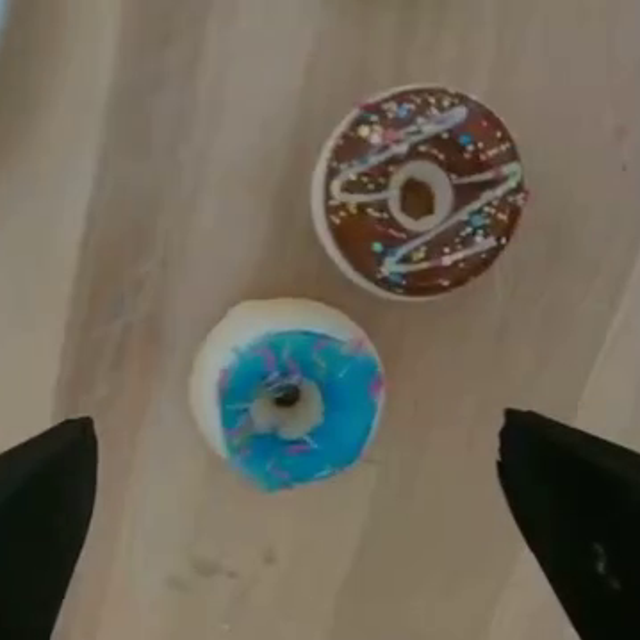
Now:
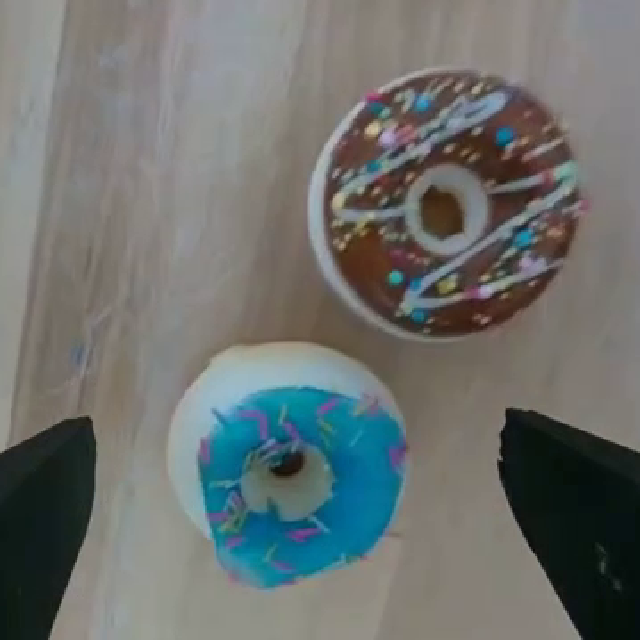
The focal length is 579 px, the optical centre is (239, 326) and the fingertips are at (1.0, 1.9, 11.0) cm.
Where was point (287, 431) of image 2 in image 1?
[289, 366]
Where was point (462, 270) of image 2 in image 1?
[430, 243]
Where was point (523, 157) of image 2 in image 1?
[480, 157]
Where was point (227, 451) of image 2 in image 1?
[241, 379]
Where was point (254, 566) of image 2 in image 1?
[258, 473]
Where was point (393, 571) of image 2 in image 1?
[371, 489]
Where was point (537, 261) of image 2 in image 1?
[488, 238]
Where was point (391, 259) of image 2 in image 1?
[374, 233]
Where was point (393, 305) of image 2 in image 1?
[374, 269]
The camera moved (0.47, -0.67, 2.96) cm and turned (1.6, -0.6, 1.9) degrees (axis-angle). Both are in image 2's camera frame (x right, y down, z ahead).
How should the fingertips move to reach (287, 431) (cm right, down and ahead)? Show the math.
Match in image 1: (289, 366)
Lens distortion: small
Without the rotation = (289, 366) rotated by (-1.6, 0.6, -1.9) degrees = (297, 381)
Disparity in y = 381 - 431 = -50 px
Pixels from centre = 381 - 326 = 55 px
Depth = (focal length × move down - pixels from centre × move ahead) / disparity = (579 × (-0.67) - 55 × 2.96) / (-50) = (-387.93 - 162.8) / (-50) = -550.73 / (-50) = 11.0 cm
Right of the camera = (x - centre x) × depth / focal length = (287 - 239) × 11.0 / 579 = 0.9 cm
Down from the camera = (y - centre y) × depth / focal length = (431 - 326) × 11.0 / 579 = 2.0 cm
From the fingertips = (right, down, depth) - fingertips = (0.9, 2.0, 11.0) - (1.0, 1.9, 11.0) = (-0.1, 0.1, 0.0) cm
Would the fingertips close on that exact spot? yes
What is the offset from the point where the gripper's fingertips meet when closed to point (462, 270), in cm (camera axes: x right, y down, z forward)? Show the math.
Match in image 1: (430, 243)
Lens distortion: small
Without the rotation = (430, 243) rotated by (-1.6, 0.6, -1.9) degrees = (433, 253)
Disparity in x = 433 - 462 = -29 px
Pixels from centre = 433 - 239 = 194 px
Depth = (focal length × move right - pixels from centre × move ahead) / disparity = (579 × 0.47 - 194 × 2.96) / (-29) = (272.13 - 574.24) / (-29) = -302.11 / (-29) = 10.4 cm
Right of the camera = (x - centre x) × depth / focal length = (462 - 239) × 10.4 / 579 = 4.0 cm
Down from the camera = (y - centre y) × depth / focal length = (270 - 326) × 10.4 / 579 = -1.0 cm
From the fingertips = (right, down, depth) - fingertips = (4.0, -1.0, 10.4) - (1.0, 1.9, 11.0) = (3.0, -2.9, -0.6) cm
Would the fingertips close on that exact spot? no
